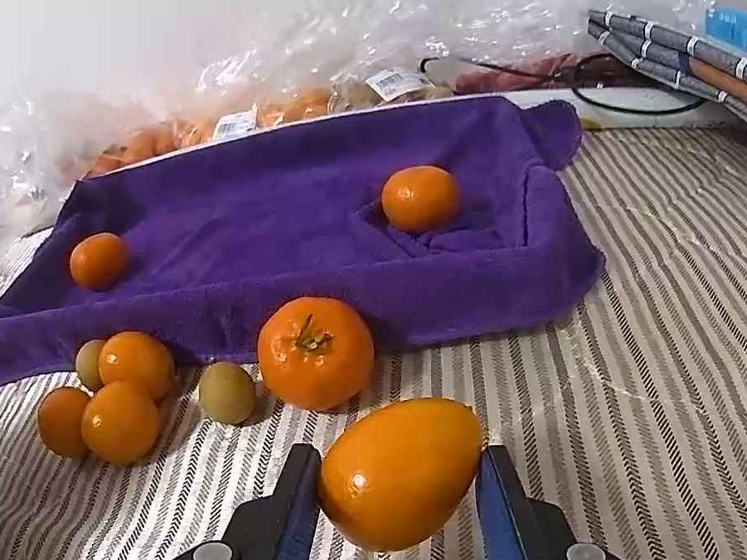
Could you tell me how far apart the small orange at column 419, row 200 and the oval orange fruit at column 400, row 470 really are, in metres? ~0.173 metres.
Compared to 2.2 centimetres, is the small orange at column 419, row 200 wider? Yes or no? Yes.
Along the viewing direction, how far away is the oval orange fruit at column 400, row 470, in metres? ~0.103 metres.
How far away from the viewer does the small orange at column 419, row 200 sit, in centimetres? ~24.8 centimetres.
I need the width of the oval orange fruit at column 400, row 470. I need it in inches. ~1.6 inches.
